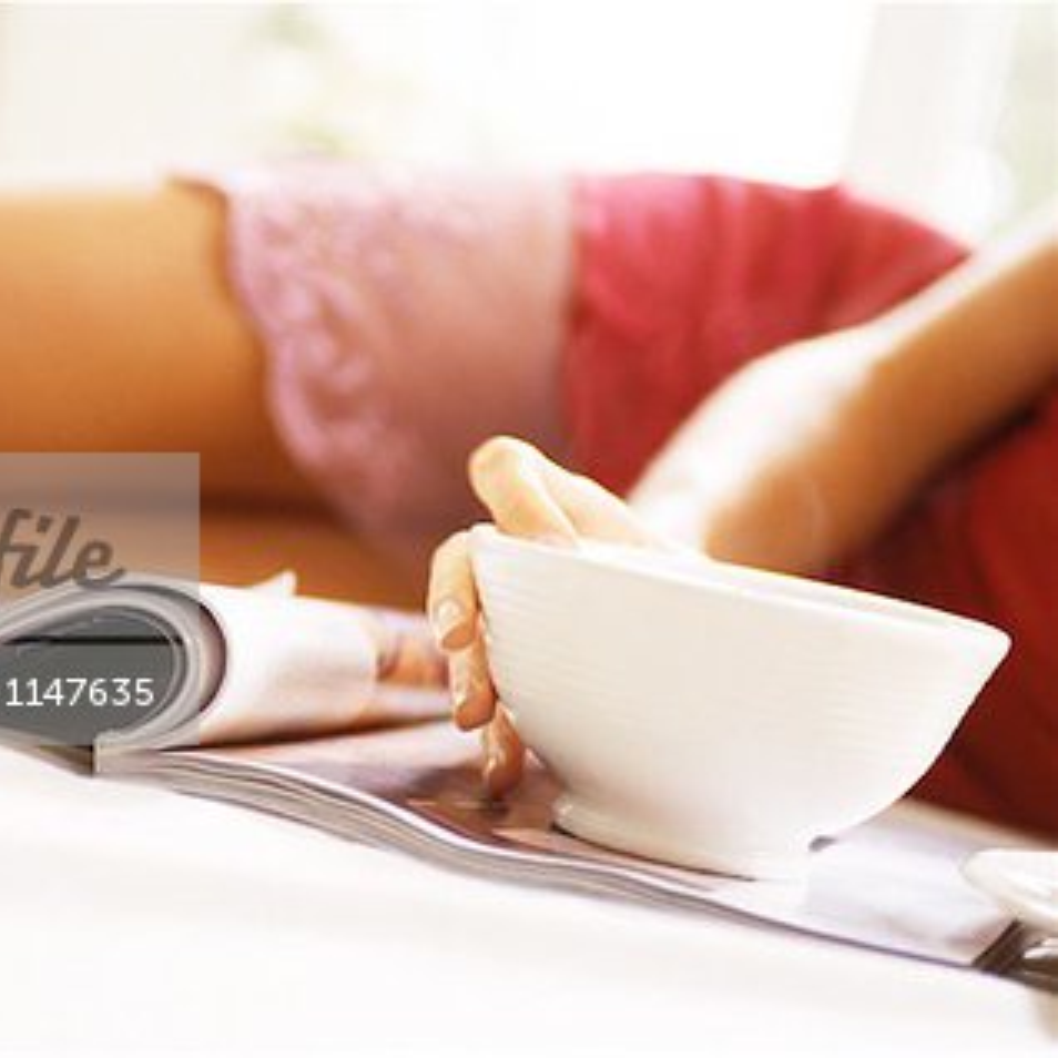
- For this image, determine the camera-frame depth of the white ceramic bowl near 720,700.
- 780 millimetres
